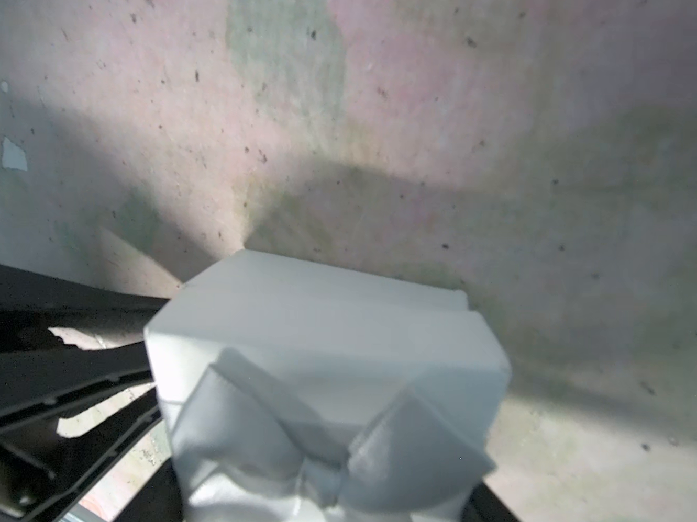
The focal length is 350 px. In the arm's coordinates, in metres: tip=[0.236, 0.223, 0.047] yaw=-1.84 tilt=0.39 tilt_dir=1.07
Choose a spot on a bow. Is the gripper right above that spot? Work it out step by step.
Bow: at (233, 455)
Where the gripper would land: (342, 381)
Gap right in the picture ≈ -0.006 m
Gap up in the picture ≈ 0.023 m (measured in the arm's xy plane; from this camera angle, the point appears below the landing spot)
Picture right, in the arm's axes = (cos(yaw), sin(yaw)) = (cos(-1.84), sin(-1.84)) = (-0.266, -0.964)
Picture up, in the arm's axes = (-sin(yaw), cos(yaw)) = (0.964, -0.266)
Move = gap right × picture right + gap up × picture up = -0.006 × (-0.266, -0.964) + 0.023 × (0.964, -0.266) = (0.024, 0.000) m
Target = tip + move = (0.236, 0.223) + (0.024, 0.000) = (0.260, 0.223) m
Length of the move = √(0.024² + 0.000²) = 0.024 m
Lined up (within 0.02 m)? 0.024 ≥ 0.02, so no
